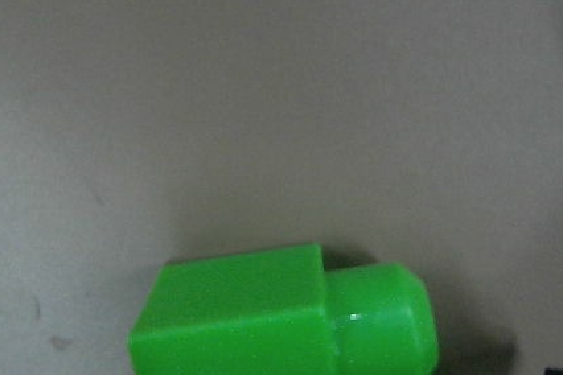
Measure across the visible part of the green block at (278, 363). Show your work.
Real size ≈ 5.9 cm
Endpoints: (134, 363), (435, 363)
Size in pixels = 435 - 134 = 301 px
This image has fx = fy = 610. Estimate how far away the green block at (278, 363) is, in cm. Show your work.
Depth = focal length * real size / size in pixels = 610 * 5.9 / 301 = 12.0 cm
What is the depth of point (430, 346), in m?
0.123
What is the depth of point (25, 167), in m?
0.136
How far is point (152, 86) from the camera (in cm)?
13.1
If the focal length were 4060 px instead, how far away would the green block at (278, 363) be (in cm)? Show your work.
Depth = focal length * real size / size in pixels = 4060 * 5.9 / 301 = 79.6 cm
